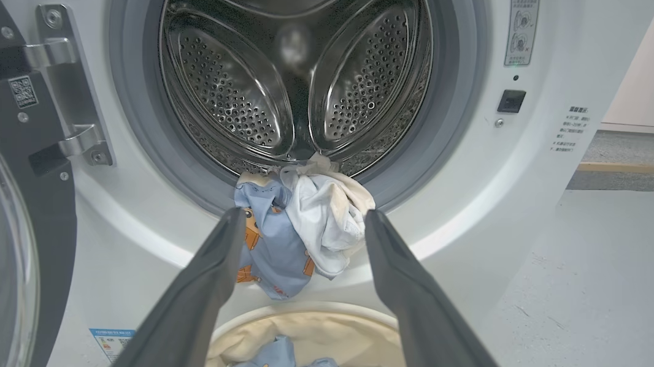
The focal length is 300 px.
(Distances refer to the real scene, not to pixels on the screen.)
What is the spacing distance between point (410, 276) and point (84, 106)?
309 millimetres

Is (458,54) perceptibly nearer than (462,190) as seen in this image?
Yes

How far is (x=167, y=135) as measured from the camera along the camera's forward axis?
0.942 feet

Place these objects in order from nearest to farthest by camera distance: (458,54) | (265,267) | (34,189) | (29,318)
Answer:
(29,318) < (34,189) < (458,54) < (265,267)

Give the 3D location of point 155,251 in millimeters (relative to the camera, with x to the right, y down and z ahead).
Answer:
(-196, 78, 334)

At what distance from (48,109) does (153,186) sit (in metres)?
0.12

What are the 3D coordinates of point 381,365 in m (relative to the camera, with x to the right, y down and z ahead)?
(0.076, 0.259, 0.426)

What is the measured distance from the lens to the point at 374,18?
1.883ft

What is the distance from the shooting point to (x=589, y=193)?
116.5 centimetres

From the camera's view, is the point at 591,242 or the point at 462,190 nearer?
the point at 462,190

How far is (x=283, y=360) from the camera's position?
37.0 cm

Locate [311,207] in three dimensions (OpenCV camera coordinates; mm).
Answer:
(-19, 28, 334)

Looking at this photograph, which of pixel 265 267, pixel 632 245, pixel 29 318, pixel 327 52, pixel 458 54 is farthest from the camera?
pixel 632 245

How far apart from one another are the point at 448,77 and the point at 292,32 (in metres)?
0.36

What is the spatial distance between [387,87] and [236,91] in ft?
1.03

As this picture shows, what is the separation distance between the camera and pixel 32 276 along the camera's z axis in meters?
0.14

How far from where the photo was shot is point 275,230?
32.2 cm

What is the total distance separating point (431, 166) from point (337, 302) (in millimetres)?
214

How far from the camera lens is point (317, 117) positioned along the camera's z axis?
2.206 feet

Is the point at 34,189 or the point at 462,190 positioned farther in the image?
the point at 462,190

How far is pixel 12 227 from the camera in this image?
5.40 inches

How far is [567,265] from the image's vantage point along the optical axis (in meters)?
0.81

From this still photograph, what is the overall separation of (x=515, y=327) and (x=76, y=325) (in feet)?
2.59
